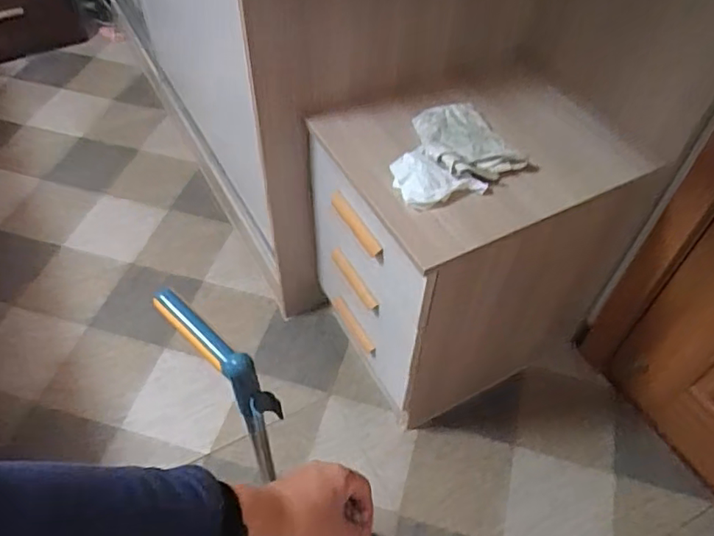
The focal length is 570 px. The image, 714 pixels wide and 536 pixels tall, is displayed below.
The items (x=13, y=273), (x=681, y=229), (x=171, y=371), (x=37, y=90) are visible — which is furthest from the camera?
(x=37, y=90)

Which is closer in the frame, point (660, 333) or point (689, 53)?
point (689, 53)

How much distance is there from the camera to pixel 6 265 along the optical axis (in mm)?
1593

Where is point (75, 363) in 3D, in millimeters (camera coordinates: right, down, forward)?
(-695, 235, 1415)

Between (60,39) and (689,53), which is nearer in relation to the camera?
(689,53)

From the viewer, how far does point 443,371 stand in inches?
46.17

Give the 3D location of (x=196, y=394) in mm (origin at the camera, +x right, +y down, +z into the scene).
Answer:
(-382, 301, 1368)

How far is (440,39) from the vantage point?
42.79 inches

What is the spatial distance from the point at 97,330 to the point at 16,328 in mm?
196

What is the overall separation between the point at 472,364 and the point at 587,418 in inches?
12.25

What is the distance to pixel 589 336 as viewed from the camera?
130.1cm

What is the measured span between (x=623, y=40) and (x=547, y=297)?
464 mm

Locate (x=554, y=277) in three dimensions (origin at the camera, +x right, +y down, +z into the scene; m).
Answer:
(0.360, 0.017, 1.044)

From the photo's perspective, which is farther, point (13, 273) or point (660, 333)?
point (13, 273)

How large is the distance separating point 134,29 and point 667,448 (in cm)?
220.0

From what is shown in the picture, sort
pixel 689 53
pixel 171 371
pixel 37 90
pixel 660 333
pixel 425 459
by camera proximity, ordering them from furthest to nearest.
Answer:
pixel 37 90 → pixel 171 371 → pixel 425 459 → pixel 660 333 → pixel 689 53

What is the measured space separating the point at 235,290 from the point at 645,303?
1000 millimetres

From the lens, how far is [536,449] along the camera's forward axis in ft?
4.131

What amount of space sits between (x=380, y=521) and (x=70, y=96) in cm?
175.1

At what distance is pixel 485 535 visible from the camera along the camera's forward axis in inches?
45.78

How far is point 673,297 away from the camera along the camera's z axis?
1.076 m

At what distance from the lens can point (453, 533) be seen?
45.97 inches

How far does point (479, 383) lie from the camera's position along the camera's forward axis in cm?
131.5
